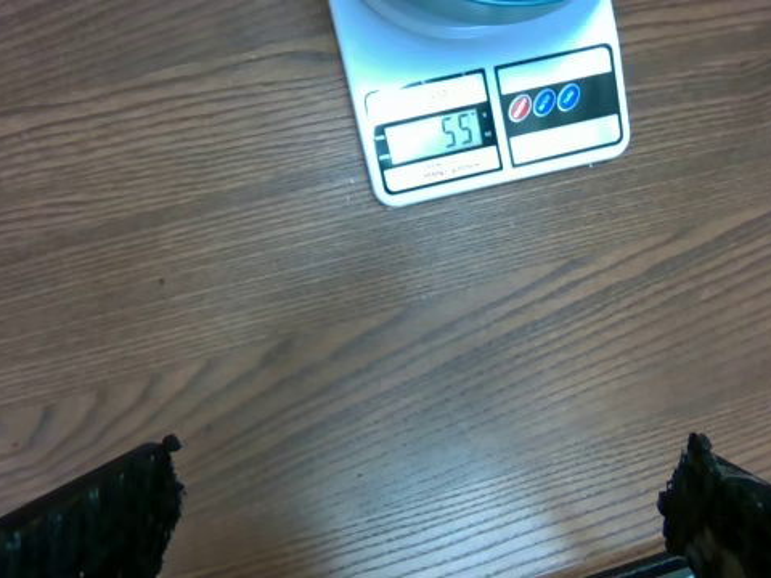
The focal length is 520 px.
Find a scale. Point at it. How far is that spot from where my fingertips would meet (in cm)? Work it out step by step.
Where the fingertips would meet: pixel (428, 474), depth ≈ 9.5 cm
Scale: pixel (490, 106), depth ≈ 29.0 cm
Ahead = object depth - fingertip depth = 29.0 - 9.5 = 19.5 cm
Right of the fingertips ≈ 3.2 cm
Down from the fingertips ≈ -13.6 cm
Total distance = √(ahead² + right² + down²) = √(19.5² + 3.2² + (-13.6)²) = 24.0 cm
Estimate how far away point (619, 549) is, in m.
0.343
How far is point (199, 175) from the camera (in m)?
0.296
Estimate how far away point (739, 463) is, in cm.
34.6
